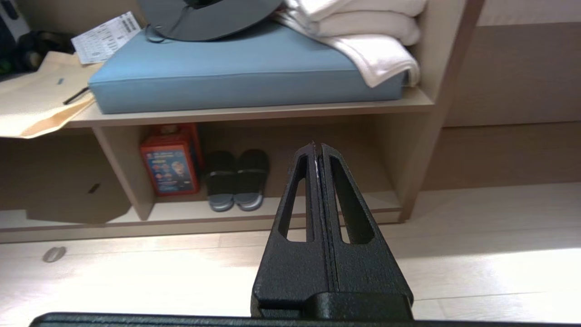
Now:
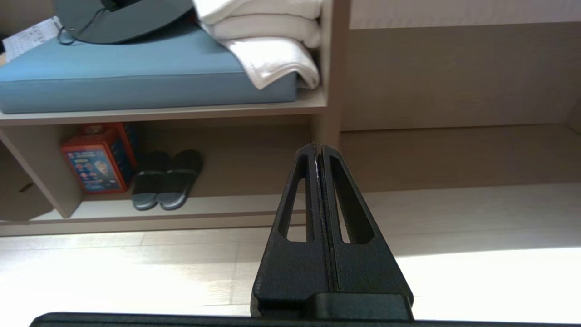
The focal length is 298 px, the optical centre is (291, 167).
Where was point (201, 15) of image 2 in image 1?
[310, 12]
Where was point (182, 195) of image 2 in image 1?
[259, 195]
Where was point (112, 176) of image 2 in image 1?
[187, 177]
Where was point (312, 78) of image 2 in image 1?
[415, 76]
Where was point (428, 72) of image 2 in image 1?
[490, 70]
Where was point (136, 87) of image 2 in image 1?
[243, 86]
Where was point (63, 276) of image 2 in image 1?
[147, 279]
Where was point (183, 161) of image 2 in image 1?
[251, 160]
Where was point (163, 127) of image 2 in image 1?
[219, 127]
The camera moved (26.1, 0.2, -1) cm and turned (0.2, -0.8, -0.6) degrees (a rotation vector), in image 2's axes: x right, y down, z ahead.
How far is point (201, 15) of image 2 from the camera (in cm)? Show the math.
Same point in image 1: (310, 12)
Lens distortion: small
Without the rotation = (310, 12) rotated by (-0.2, 0.8, 0.6) degrees = (316, 13)
Parallax in x = 316 - 201 = 115 px
Pixels from centre = 316 - 291 = 25 px
Depth = (focal length · move right - pixels from centre · move ahead) / parallax = (298 · 26.1 - 25 · (-1)) / 115 = (7777.8 - (-25)) / 115 = 7802.8 / 115 = 67.9 cm
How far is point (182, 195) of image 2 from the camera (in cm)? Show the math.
Same point in image 1: (259, 195)
Lens distortion: small
Without the rotation = (259, 195) rotated by (-0.2, 0.8, 0.6) degrees = (263, 196)
Parallax in x = 263 - 182 = 81 px
Pixels from centre = 263 - 291 = -28 px
Depth = (focal length · move right - pixels from centre · move ahead) / parallax = (298 · 26.1 - (-28) · (-1)) / 81 = (7777.8 - 28) / 81 = 7749.8 / 81 = 95.7 cm
